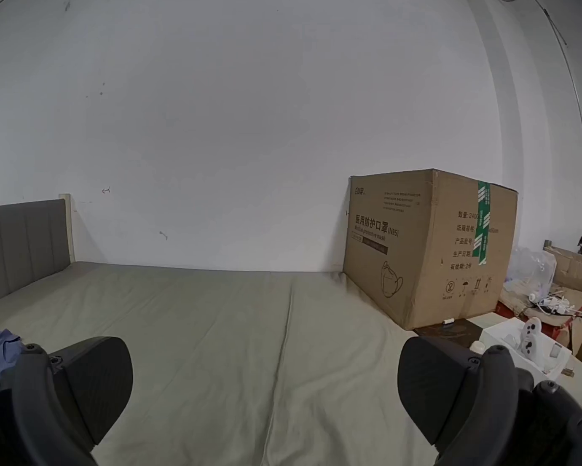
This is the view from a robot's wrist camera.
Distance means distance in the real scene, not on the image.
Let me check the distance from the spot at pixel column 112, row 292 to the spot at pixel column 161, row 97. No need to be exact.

37 in

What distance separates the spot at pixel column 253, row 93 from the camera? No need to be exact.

40 in

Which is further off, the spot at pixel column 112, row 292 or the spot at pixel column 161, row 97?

the spot at pixel column 161, row 97

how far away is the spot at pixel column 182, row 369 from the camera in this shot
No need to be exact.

17 in

